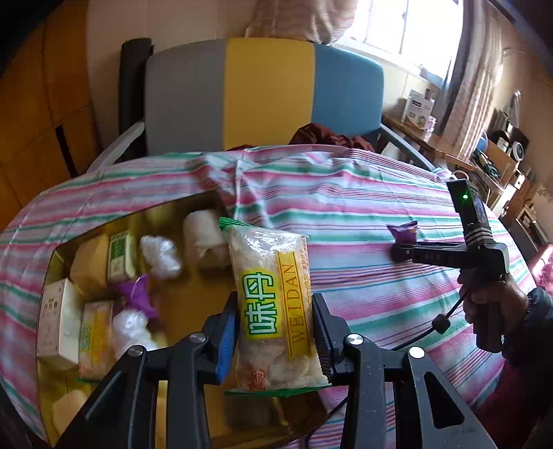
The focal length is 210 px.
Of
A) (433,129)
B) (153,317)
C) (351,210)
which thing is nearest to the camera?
(153,317)

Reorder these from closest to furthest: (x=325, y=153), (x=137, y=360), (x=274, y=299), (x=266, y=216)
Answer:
(x=137, y=360) → (x=274, y=299) → (x=266, y=216) → (x=325, y=153)

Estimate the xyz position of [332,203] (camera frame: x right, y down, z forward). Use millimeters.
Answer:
(100, -67, 357)

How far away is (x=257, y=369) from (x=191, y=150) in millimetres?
969

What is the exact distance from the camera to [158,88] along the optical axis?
642 mm

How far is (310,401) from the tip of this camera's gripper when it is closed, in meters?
0.118

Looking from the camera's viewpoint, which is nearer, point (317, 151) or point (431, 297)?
point (431, 297)

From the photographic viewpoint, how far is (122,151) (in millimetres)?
587

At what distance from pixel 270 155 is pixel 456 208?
0.428 meters

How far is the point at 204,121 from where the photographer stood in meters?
0.775

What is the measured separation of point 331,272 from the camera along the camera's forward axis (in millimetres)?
257

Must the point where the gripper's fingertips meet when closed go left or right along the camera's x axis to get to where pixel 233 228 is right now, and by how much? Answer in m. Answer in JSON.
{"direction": "left", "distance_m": 0.024}

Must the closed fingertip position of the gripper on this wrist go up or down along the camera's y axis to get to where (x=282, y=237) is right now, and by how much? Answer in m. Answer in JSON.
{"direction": "up", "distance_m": 0.037}

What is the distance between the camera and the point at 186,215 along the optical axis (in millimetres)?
270

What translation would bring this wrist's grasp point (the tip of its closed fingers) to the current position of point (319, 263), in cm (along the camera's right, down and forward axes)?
(5.7, -0.8, 13.4)

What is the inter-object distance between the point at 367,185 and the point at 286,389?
43.0 centimetres

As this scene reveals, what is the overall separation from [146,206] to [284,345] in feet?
1.117

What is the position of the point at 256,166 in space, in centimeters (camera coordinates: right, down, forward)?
(-3.6, -15.3, 41.0)

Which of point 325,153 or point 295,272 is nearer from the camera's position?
point 295,272

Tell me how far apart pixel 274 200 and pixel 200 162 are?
0.185 metres

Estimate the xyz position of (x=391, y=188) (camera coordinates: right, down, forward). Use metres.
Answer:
(0.270, -0.124, 0.428)

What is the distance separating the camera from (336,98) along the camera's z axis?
0.769 metres

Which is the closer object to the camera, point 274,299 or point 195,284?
point 274,299

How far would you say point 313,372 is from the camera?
91 mm

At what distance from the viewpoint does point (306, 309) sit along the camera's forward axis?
10.4cm

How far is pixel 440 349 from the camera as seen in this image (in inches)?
7.29

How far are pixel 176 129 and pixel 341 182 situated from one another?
0.785 m
